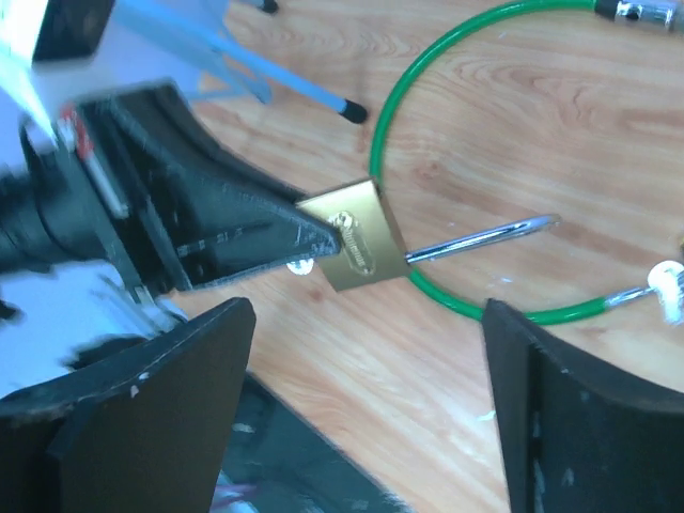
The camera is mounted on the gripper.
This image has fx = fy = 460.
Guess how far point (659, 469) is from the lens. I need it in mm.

51 mm.

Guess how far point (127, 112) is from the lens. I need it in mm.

204 mm.

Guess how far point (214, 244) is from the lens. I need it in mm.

241 mm.

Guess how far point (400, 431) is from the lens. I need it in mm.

402 mm.

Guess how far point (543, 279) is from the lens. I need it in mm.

346 mm.

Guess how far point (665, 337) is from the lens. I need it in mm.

292 mm.

